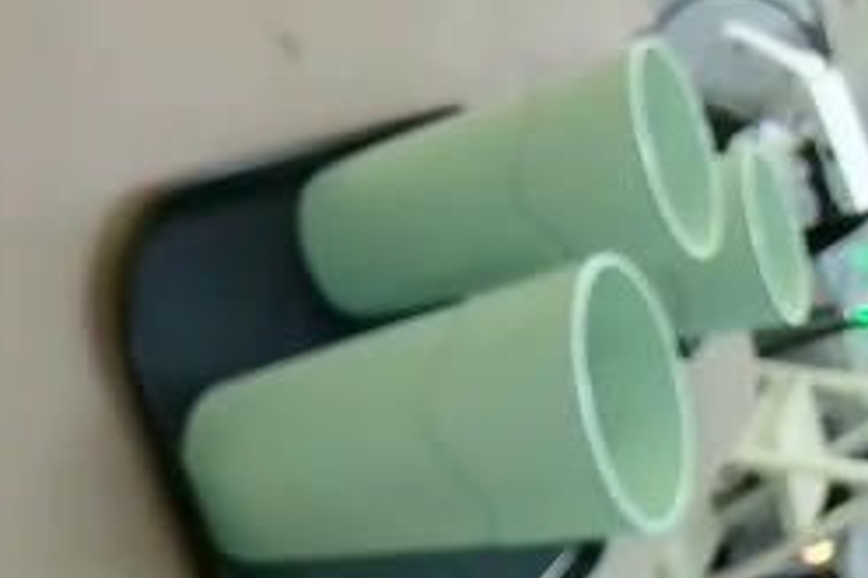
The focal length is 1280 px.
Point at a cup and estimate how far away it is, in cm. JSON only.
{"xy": [512, 418], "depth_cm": 36.7}
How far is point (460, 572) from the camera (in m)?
0.588
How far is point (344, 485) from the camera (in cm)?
40.5
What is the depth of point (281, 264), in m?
0.517
